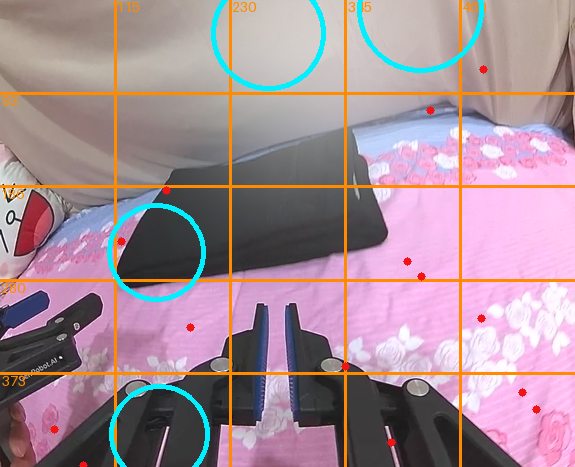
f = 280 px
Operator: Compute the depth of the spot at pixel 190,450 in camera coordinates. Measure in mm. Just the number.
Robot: 43
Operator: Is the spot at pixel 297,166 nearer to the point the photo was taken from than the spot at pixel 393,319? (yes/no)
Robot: No.
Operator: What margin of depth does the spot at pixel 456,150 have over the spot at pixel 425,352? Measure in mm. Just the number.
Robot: 178
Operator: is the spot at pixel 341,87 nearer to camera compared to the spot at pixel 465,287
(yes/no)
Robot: No.
